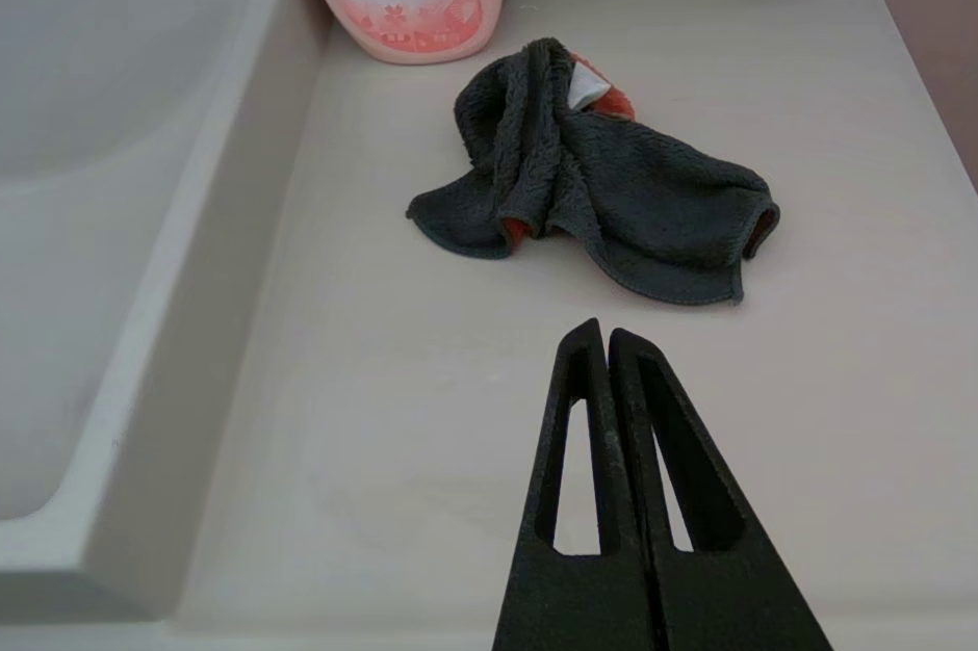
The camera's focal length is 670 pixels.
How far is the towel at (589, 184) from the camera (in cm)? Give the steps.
Actual size ≈ 16.4 cm
Opposite edges: (457, 123), (746, 258)
Size in pixels = √((746 - 457)² + (258 - 123)²) = 319 px
Depth = focal length · actual size / size in pixels = 670 · 16.4 / 319 = 34.4 cm
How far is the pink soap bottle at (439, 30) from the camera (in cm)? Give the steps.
Actual size ≈ 8.4 cm
Opposite edges: (346, 30), (493, 30)
Size in pixels = 493 - 346 = 147 px
Depth = focal length · actual size / size in pixels = 670 · 8.4 / 147 = 38.3 cm
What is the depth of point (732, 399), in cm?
29.6
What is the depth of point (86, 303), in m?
0.368
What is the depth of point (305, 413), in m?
0.296
